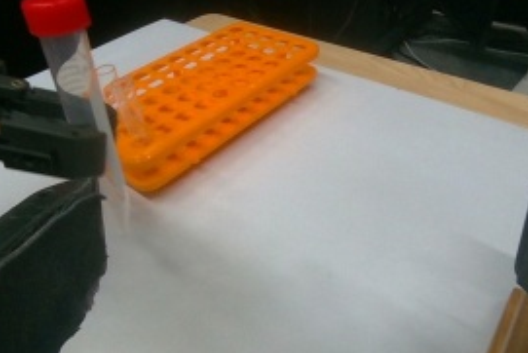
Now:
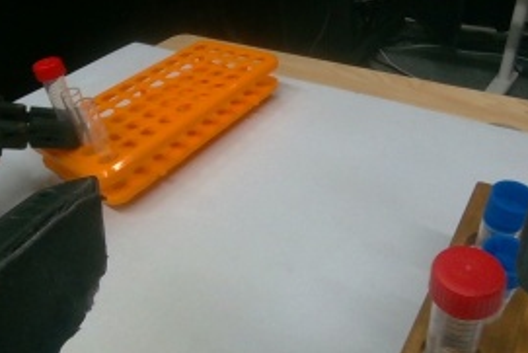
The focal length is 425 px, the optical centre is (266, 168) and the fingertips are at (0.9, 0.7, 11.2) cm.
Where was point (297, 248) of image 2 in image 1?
[336, 253]
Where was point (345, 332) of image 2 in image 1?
[391, 349]
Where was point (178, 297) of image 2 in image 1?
[209, 296]
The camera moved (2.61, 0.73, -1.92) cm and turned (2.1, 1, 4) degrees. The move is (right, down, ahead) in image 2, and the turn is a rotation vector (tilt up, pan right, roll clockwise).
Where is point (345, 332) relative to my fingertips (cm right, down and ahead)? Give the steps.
Same point in image 1: (391, 349)
Lens distortion: small
Without the rotation = (391, 349) rotated by (-2.1, -1, -4) degrees = (398, 358)
Parallax in x = 398 - 345 = 53 px
Pixels from centre = 398 - 266 = 132 px
Depth = (focal length * move right - pixels from centre * move ahead) / parallax = (425 * 2.61 - 132 * (-1.92)) / 53 = (1109.25 - (-253.44)) / 53 = 1362.69 / 53 = 25.7 cm
Right of the camera = (x - centre x) * depth / focal length = (345 - 266) * 25.7 / 425 = 4.8 cm
Down from the camera = (y - centre y) * depth / focal length = (332 - 168) * 25.7 / 425 = 9.9 cm
Offset = (right, down, depth) - fingertips = (4.8, 9.9, 25.7) - (0.9, 0.7, 11.2) = (3.9, 9.2, 14.5) cm
Would closing now pinch that exact spot? no
